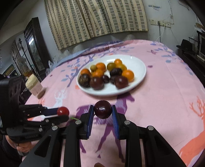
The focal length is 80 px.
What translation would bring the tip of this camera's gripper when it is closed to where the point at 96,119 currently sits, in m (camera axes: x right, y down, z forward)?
(-0.017, 0.042, 0.052)

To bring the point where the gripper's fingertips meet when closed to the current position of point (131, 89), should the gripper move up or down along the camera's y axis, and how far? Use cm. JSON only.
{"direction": "up", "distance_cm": 3.1}

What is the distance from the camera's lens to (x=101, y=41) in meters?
1.003

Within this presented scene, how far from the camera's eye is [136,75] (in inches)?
10.00

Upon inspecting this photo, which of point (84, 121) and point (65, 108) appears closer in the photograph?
point (84, 121)

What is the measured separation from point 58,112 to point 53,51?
164.0cm

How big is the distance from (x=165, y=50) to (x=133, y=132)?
1.769 ft

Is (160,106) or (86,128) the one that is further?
(160,106)

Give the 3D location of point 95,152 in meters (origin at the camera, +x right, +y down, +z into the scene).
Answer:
(-0.016, 0.133, 0.120)

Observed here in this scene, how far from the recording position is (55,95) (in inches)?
11.91

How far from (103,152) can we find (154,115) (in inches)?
5.30

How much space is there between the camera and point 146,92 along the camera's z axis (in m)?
0.195

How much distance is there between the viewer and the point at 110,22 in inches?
28.88

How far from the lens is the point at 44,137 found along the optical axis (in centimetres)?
4.8

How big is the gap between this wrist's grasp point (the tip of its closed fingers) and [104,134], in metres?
0.068

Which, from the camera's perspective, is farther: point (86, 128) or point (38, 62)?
point (38, 62)

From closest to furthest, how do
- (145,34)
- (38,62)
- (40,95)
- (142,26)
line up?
(40,95)
(142,26)
(145,34)
(38,62)

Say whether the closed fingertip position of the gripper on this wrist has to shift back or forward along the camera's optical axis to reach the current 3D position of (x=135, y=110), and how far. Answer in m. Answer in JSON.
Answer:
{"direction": "forward", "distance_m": 0.041}

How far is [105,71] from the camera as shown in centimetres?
32.0

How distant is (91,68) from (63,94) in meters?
0.156

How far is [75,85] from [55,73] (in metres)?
0.313

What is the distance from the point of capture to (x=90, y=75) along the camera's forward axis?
288 millimetres

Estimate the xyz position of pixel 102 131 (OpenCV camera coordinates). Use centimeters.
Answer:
(-0.1, 9.7, 15.5)

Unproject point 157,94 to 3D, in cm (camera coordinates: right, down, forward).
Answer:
(14.7, 1.8, 17.8)

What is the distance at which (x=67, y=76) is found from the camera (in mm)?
393

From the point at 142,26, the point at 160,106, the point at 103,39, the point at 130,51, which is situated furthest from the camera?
the point at 103,39

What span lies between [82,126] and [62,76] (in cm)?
41.4
